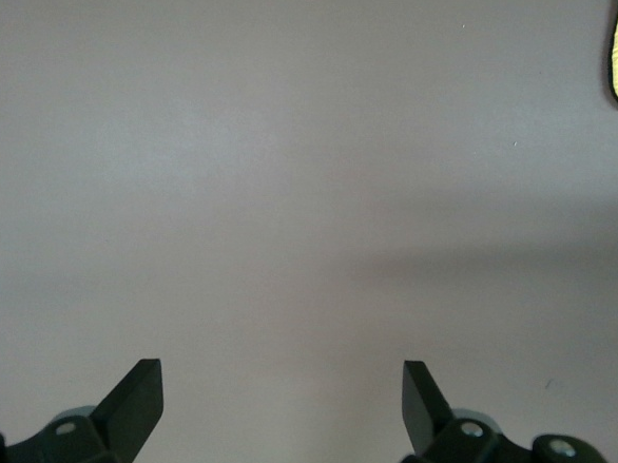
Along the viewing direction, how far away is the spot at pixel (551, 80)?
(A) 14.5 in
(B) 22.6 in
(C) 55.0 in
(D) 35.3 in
B
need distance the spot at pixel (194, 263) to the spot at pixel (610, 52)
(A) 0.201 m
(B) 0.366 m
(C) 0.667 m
C
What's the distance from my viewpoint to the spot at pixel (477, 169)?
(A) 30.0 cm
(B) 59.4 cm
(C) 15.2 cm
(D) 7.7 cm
B
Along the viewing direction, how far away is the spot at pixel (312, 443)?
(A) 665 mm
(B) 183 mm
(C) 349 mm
A
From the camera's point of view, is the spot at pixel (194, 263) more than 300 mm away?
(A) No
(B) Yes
B
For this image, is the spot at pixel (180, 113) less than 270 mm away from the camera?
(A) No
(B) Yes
A
